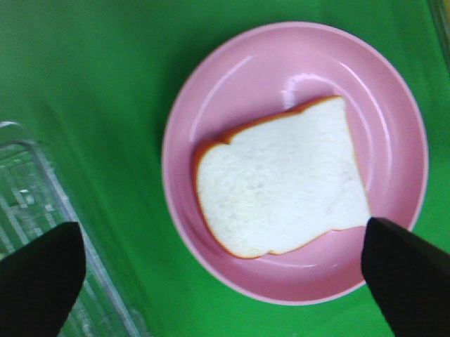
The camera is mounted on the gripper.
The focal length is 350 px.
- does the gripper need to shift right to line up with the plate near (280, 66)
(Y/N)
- Y
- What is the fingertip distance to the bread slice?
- 14 centimeters.
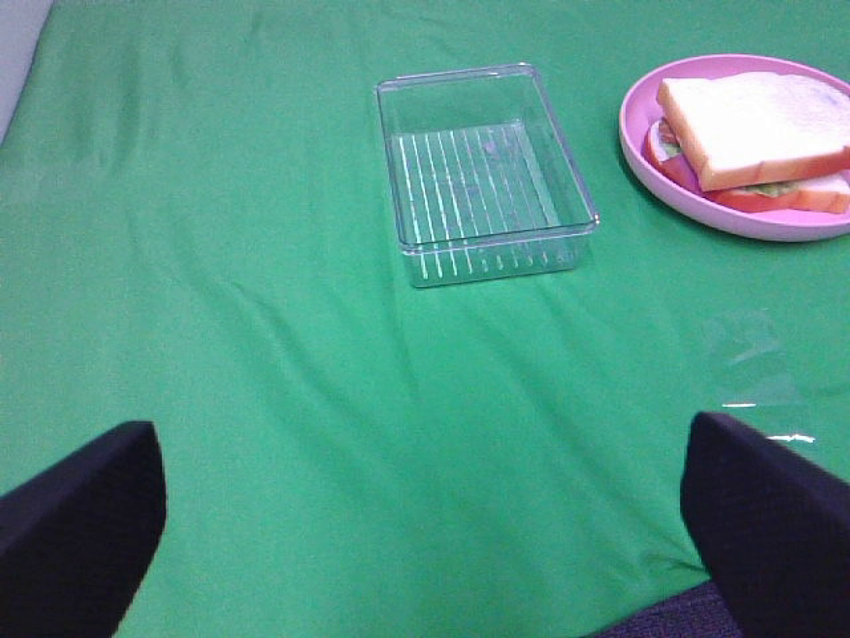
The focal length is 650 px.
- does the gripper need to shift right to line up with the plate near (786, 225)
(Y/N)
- Y
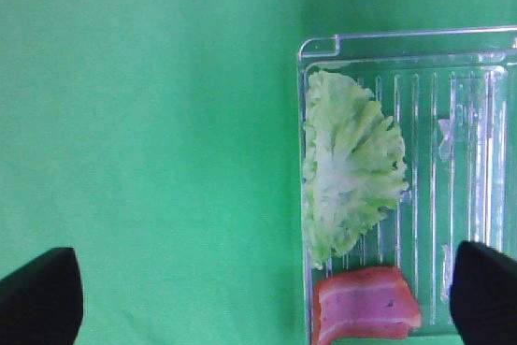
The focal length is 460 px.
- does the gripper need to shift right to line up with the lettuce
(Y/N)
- Y
